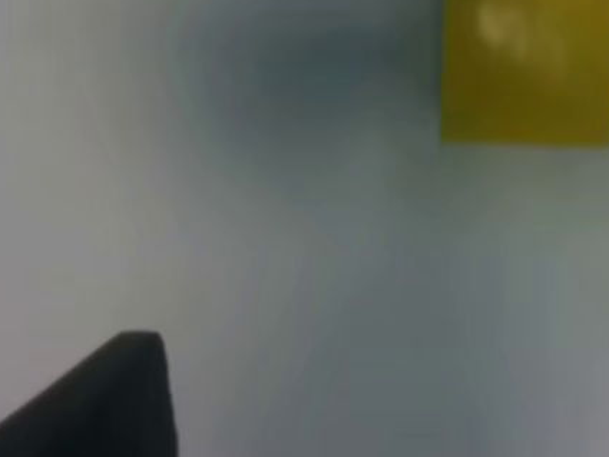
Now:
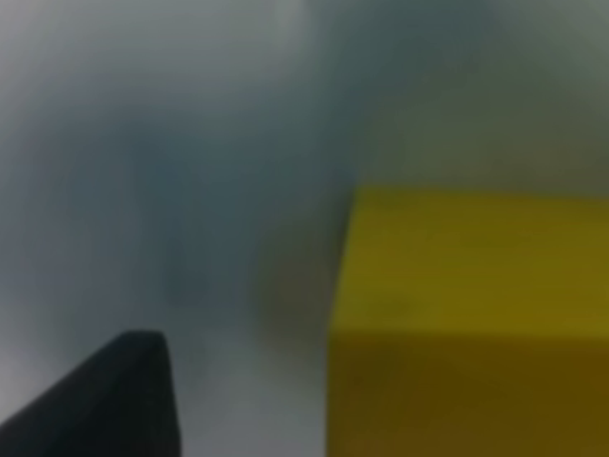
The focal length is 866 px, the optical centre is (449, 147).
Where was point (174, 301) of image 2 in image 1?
[341, 57]
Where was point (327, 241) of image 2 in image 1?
[433, 19]
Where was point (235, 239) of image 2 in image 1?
[379, 18]
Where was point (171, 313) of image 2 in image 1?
[339, 65]
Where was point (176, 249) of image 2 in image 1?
[345, 24]
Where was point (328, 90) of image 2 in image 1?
out of view
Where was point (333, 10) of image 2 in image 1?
out of view
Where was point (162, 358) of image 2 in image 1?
on the gripper
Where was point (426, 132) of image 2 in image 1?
out of view
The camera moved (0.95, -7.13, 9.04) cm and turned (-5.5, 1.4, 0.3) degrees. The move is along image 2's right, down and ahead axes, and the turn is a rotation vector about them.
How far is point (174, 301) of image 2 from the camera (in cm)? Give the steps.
Match in image 1: (341, 57)
Lens distortion: small
Without the rotation = (341, 57) rotated by (5.5, -1.4, -0.3) degrees = (317, -28)
Parallax in y = -28 - 301 = -329 px
Pixels from centre = -28 - 147 = -175 px
Depth = (focal length * move down - pixels from centre * move ahead) / parallax = (866 * (-7.13) - (-175) * 9.04) / (-329) = (-6174.58 - (-1582)) / (-329) = -4592.58 / (-329) = 14.0 cm
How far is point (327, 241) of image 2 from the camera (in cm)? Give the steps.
Match in image 1: (433, 19)
Lens distortion: small
Without the rotation = (433, 19) rotated by (5.5, -1.4, -0.3) degrees = (410, -67)
Parallax in y = -67 - 241 = -308 px
Pixels from centre = -67 - 147 = -214 px
Depth = (focal length * move down - pixels from centre * move ahead) / parallax = (866 * (-7.13) - (-214) * 9.04) / (-308) = (-6174.58 - (-1934.56)) / (-308) = -4240.02 / (-308) = 13.8 cm
